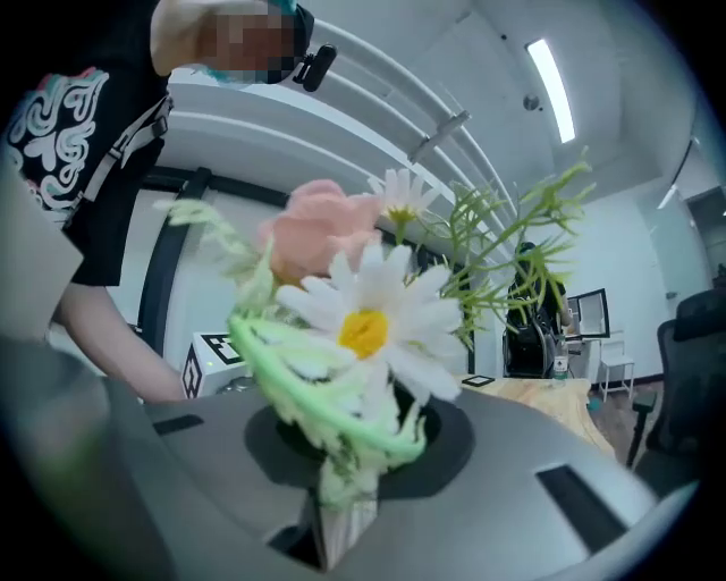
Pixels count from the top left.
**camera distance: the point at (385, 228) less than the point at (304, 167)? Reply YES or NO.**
NO

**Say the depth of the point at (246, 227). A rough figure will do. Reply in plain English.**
Looking through the camera, the point at (246, 227) is about 847 millimetres away.

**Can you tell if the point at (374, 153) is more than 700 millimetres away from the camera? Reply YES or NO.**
YES

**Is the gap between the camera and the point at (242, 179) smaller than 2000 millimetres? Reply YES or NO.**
YES

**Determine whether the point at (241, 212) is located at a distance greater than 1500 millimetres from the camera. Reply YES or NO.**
NO

